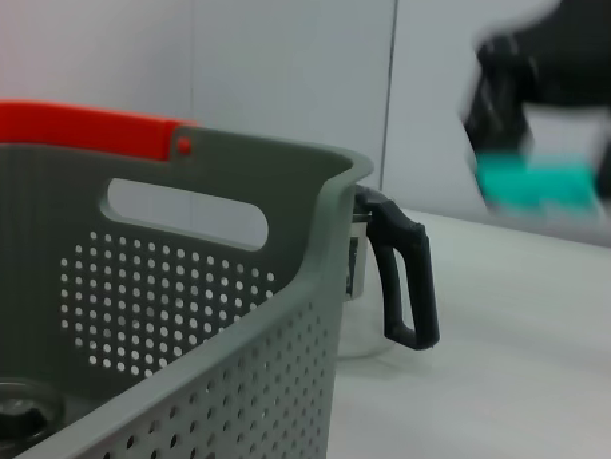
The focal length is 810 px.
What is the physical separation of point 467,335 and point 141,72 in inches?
12.98

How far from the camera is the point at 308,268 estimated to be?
32.7 cm

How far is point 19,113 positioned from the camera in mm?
473

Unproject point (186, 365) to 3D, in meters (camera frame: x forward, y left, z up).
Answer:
(0.250, 0.037, -0.042)

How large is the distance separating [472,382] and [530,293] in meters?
0.200

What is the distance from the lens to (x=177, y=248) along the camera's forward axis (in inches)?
18.17

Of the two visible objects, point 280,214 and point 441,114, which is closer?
point 280,214

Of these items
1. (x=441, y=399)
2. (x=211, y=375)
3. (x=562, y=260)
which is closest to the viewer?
(x=211, y=375)

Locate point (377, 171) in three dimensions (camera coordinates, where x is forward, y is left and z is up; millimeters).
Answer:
(1004, -89, 71)

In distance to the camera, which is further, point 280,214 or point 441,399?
point 441,399

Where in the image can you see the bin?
(195, 337)

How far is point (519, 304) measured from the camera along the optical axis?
734mm

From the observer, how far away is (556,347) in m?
0.654

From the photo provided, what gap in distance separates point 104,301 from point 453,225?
55.6cm

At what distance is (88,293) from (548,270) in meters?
0.502

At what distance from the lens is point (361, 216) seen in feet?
1.901

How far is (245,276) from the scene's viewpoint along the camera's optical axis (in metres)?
0.442

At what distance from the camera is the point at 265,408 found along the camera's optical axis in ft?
1.043
